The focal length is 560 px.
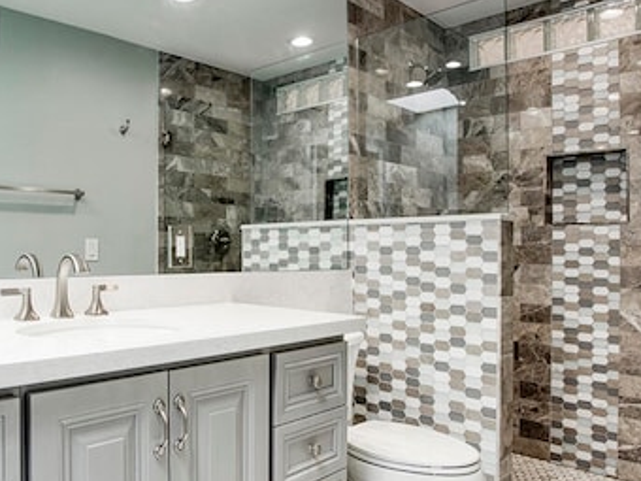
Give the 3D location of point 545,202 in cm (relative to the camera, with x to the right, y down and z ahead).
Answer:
(119, -21, 331)

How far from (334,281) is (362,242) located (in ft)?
0.76

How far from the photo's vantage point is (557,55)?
10.6 ft

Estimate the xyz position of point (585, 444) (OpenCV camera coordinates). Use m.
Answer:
(1.33, 1.05, 3.16)

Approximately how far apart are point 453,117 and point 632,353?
146cm

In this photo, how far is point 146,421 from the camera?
116cm

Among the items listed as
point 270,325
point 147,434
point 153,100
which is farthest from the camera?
point 153,100

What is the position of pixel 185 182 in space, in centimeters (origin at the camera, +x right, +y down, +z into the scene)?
(-51, -22, 203)

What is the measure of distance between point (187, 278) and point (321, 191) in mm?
816

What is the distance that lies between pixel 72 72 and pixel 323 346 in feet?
3.80

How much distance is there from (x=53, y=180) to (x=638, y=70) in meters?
2.82

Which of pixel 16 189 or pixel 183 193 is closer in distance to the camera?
pixel 16 189

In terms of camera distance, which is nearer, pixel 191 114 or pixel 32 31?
pixel 32 31

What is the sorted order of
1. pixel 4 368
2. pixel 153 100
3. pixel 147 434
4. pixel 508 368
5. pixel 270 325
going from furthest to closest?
pixel 508 368 > pixel 153 100 > pixel 270 325 > pixel 147 434 > pixel 4 368

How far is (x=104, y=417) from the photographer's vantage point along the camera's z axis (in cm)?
108

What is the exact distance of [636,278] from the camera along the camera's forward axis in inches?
120

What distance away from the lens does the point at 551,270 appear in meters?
3.28

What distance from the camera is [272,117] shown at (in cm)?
237

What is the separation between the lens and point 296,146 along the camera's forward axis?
246 cm

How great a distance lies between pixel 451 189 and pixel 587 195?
29.6 inches

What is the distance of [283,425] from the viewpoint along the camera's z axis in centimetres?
150

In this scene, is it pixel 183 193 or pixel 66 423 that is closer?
pixel 66 423

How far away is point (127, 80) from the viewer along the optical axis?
1.83 metres
